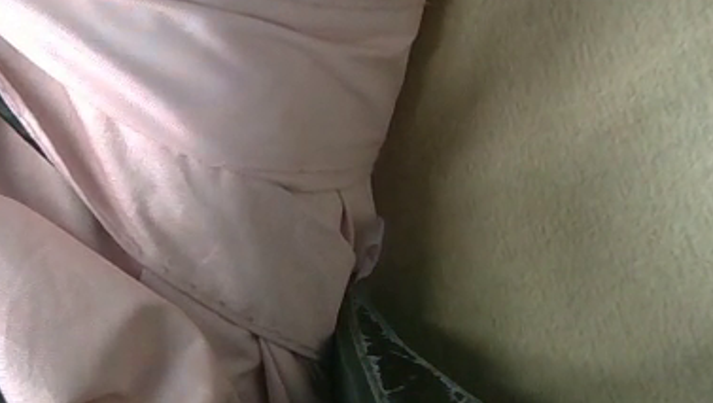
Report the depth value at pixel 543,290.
Close to 0.121 metres.

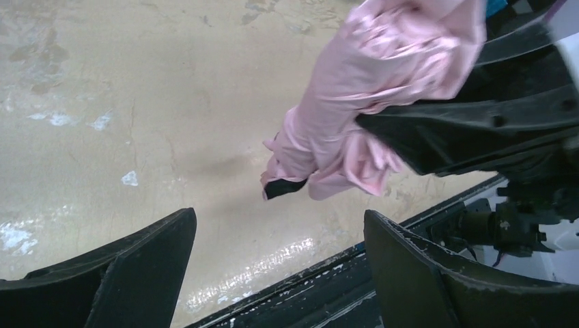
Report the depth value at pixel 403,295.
Close to 0.094 metres.

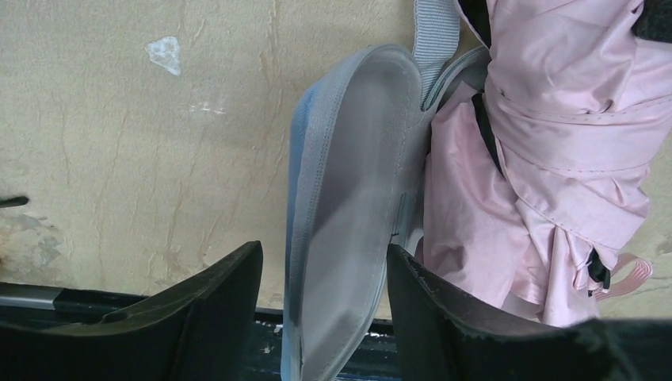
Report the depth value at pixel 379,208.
Close to 0.197 metres.

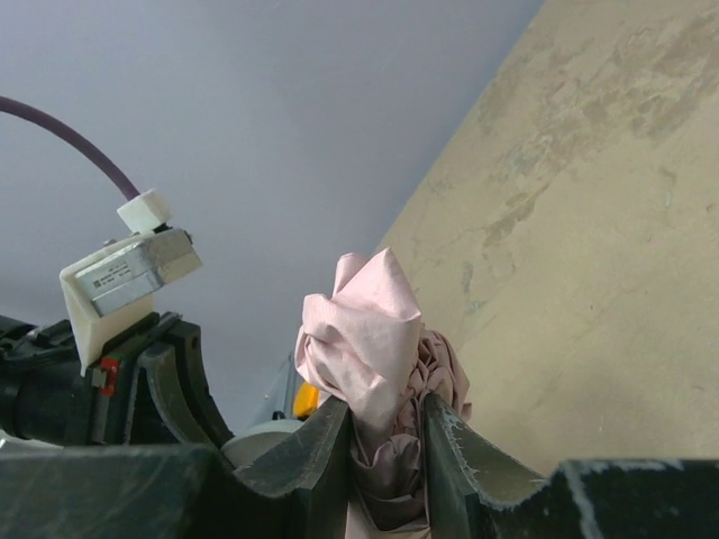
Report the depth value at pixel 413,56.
Close to 0.615 metres.

